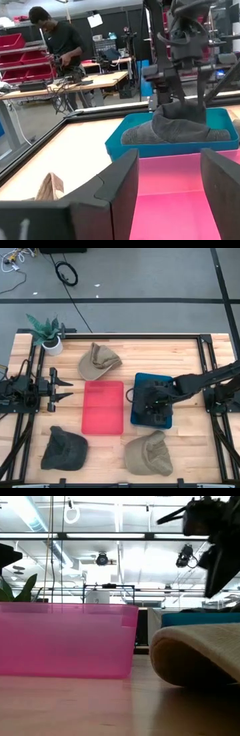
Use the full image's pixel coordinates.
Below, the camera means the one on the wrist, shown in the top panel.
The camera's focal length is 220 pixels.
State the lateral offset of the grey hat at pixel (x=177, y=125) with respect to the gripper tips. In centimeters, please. Right 4.1 cm.
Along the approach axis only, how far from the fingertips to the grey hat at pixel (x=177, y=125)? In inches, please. 12.2 in.
